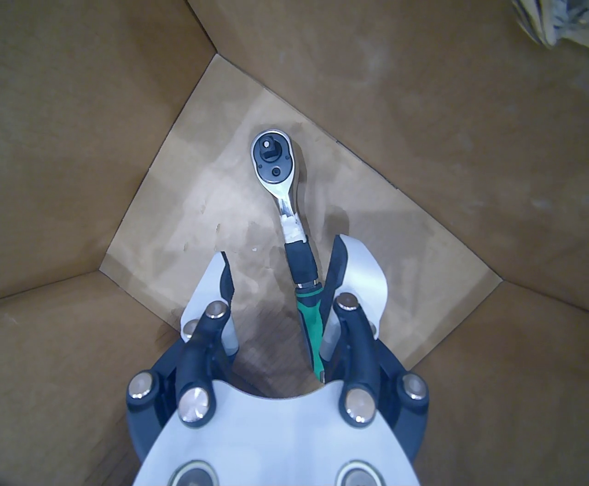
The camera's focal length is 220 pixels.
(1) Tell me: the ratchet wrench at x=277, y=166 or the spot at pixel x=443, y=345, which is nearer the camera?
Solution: The ratchet wrench at x=277, y=166.
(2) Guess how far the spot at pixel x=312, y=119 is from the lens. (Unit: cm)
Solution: 16.1 centimetres.
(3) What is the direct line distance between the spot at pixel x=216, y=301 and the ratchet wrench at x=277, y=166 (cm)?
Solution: 9.6 centimetres.
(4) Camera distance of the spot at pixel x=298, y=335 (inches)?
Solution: 7.8 inches.
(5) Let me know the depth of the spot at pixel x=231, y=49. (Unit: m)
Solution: 0.143 metres.
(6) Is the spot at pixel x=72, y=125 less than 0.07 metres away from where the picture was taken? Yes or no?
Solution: No.
